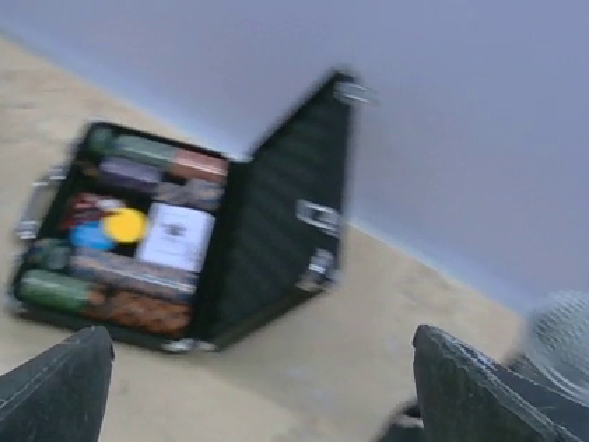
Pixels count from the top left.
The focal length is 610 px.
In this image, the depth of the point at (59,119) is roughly 83.9 centimeters.
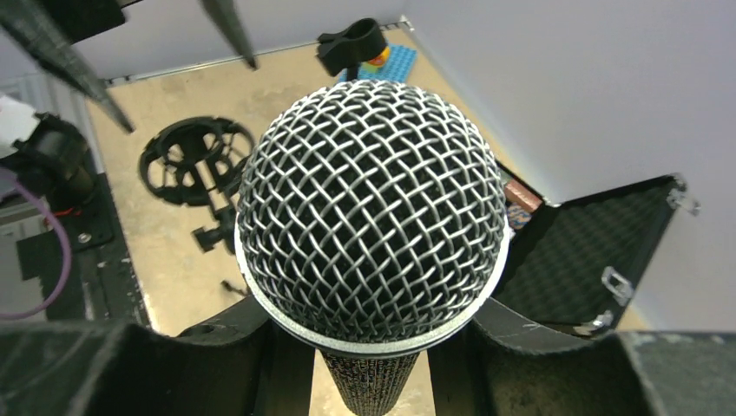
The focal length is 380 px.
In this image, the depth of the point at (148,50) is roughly 73.4 centimeters.
